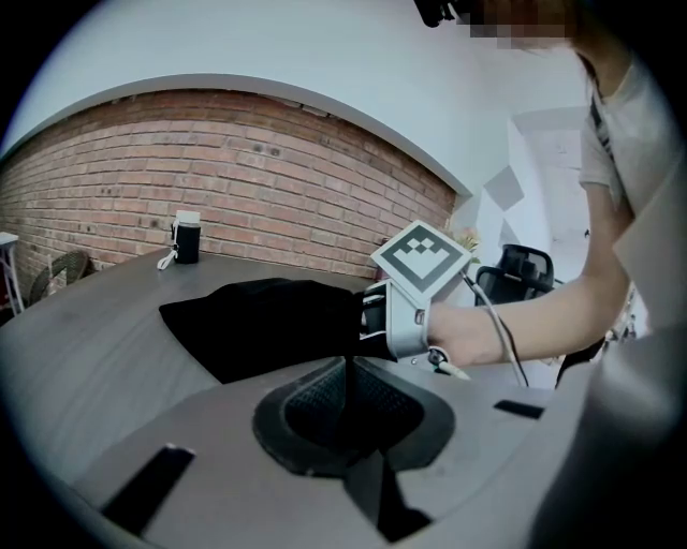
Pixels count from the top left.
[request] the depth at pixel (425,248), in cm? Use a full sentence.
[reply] In camera coordinates, pixel (425,248) has a depth of 12.8 centimeters.
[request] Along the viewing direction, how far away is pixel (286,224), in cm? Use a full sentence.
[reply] The distance between the lens and pixel (286,224) is 62.6 centimeters.
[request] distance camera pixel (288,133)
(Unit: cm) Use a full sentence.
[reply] From where the picture was taken, pixel (288,133) is about 51.5 centimeters away.
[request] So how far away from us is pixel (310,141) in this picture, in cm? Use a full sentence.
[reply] The estimated depth of pixel (310,141) from the camera is 55.6 centimeters.
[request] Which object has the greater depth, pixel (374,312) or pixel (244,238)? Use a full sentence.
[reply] Of the two, pixel (374,312) and pixel (244,238), the farther is pixel (244,238).
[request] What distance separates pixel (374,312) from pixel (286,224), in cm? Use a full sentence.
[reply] distance from pixel (374,312) to pixel (286,224) is roughly 60.6 centimeters
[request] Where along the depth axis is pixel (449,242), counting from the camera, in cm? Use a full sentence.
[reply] The distance from the camera to pixel (449,242) is 12.3 centimeters.
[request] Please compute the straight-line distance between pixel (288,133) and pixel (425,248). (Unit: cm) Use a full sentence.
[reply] Pixel (288,133) and pixel (425,248) sit about 74.2 centimeters from each other.
